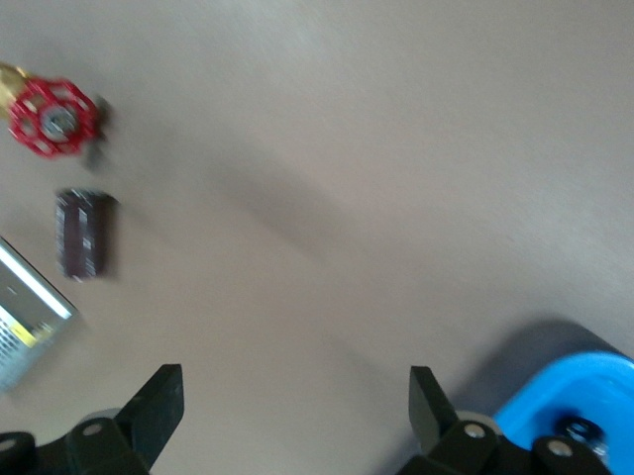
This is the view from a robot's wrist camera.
Would you be wrong to say the dark brown cylindrical capacitor is in neither the centre nor the right of the picture? No.
If rows were numbered upward starting from the bottom edge, which of the red handwheel or the dark brown cylindrical capacitor would be in a higher-numbered row? The red handwheel.
In image coordinates where y increases downward, which object has the smaller y value: the red handwheel or the dark brown cylindrical capacitor? The red handwheel.
